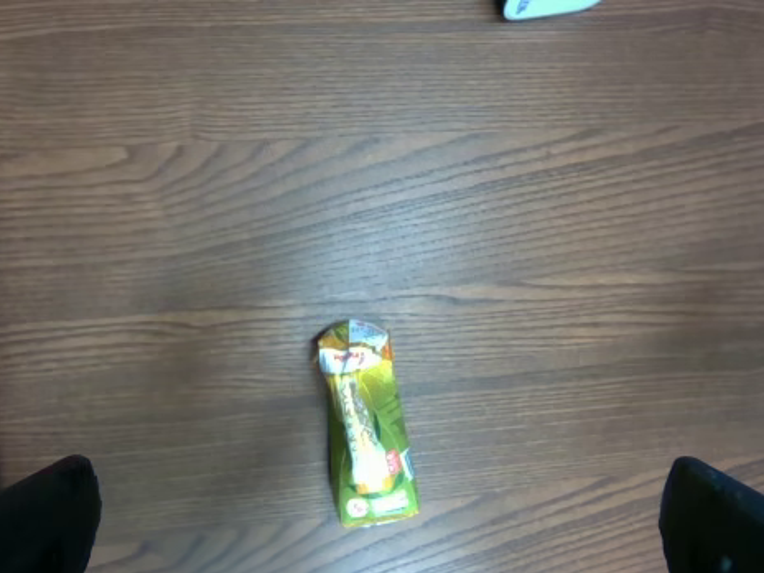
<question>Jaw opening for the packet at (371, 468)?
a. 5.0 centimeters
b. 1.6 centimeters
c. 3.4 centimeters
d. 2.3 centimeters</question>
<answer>a</answer>
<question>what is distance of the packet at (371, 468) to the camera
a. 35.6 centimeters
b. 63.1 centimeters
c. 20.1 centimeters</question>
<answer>a</answer>
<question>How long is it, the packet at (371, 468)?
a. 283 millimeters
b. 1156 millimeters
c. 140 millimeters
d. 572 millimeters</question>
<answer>c</answer>
